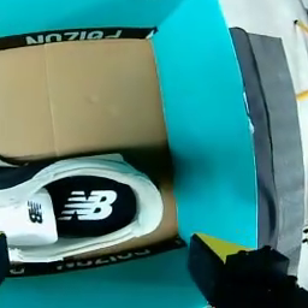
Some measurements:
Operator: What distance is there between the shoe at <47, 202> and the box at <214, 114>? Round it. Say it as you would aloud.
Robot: seventeen centimetres
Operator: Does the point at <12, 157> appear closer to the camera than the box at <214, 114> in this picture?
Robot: nope
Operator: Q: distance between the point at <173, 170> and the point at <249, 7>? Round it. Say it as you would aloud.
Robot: one hundred sixty-three centimetres
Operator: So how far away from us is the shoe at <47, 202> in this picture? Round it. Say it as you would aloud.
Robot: twenty centimetres
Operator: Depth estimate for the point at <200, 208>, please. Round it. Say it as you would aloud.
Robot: twenty-seven centimetres
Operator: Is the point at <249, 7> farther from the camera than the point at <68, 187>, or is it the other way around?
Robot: the point at <249, 7>
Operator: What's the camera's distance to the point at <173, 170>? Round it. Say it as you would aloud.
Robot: thirty-two centimetres
